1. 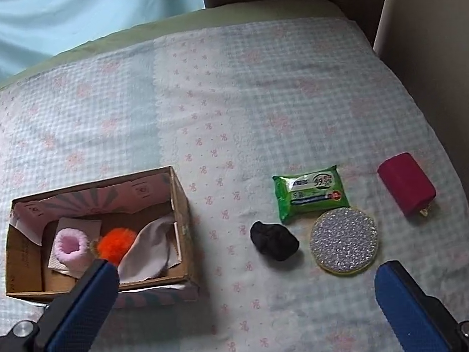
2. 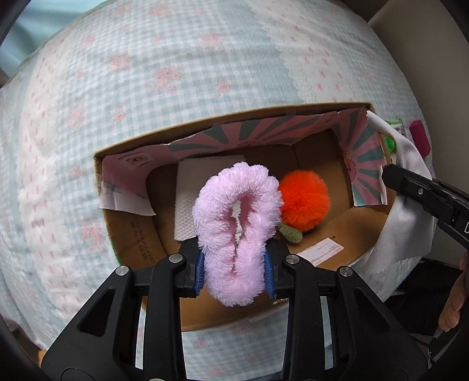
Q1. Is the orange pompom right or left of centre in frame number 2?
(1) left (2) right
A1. 2

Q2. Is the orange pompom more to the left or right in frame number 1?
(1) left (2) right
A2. 1

